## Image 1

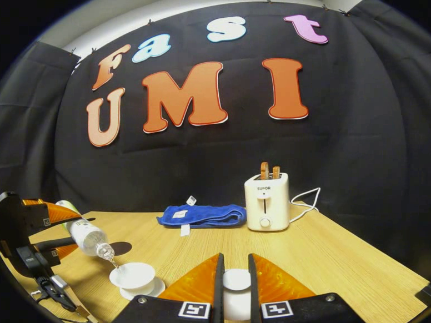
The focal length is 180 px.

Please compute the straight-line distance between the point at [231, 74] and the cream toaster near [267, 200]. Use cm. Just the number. 55.2
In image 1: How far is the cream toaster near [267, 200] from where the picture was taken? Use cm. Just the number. 42.8
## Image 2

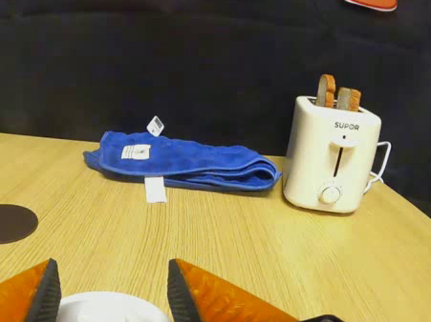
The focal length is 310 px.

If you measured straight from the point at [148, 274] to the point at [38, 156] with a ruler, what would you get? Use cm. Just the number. 39.1
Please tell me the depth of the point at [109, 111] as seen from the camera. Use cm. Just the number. 60.5
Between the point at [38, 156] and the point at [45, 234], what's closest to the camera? point at [45, 234]
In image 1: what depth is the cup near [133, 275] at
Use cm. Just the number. 19.9
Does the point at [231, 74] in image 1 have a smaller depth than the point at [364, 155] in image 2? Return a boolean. False
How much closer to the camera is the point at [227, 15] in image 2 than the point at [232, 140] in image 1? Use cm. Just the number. 13.7
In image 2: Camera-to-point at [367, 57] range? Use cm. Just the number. 53.5
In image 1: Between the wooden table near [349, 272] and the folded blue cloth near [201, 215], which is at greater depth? folded blue cloth
